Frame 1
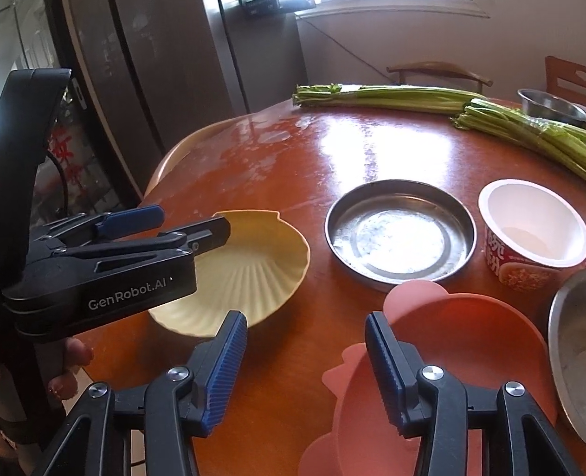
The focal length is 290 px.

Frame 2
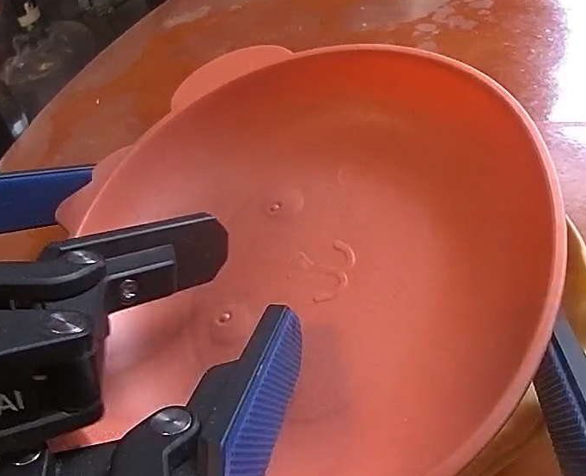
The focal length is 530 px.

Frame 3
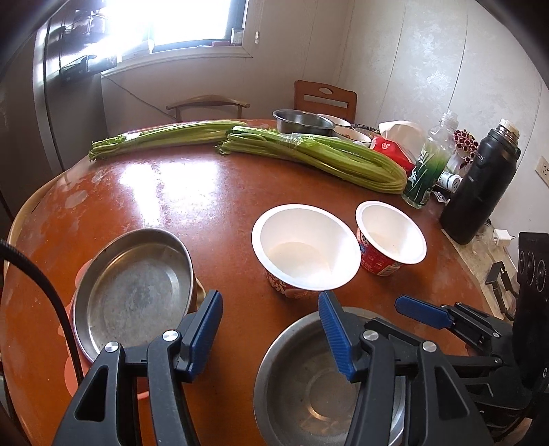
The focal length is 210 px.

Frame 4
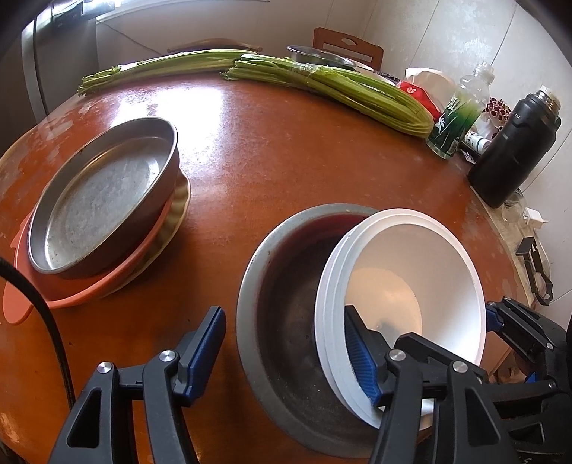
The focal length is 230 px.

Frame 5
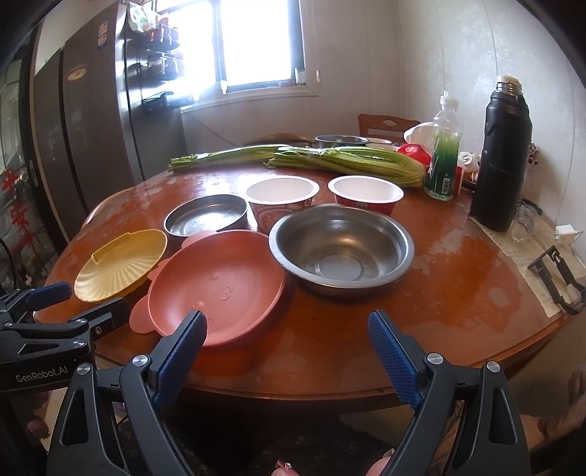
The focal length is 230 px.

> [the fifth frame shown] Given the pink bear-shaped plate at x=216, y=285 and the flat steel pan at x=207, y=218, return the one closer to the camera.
pink bear-shaped plate
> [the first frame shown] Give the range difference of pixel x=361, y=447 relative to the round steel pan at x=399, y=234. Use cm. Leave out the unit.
-13.3
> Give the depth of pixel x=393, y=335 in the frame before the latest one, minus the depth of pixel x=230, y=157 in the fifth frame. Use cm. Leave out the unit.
-50.6
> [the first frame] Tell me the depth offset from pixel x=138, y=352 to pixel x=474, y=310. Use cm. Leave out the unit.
-5.8
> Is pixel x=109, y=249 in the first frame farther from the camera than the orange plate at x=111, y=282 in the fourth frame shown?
yes
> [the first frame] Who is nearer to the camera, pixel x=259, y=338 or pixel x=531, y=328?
pixel x=531, y=328
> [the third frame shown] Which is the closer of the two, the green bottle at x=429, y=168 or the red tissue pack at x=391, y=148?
green bottle
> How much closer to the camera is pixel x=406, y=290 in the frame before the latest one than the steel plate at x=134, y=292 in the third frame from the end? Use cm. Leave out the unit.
2.7
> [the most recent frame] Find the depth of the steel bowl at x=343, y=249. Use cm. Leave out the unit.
26.3
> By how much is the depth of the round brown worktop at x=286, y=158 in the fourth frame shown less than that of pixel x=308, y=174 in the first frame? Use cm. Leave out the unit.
14.1
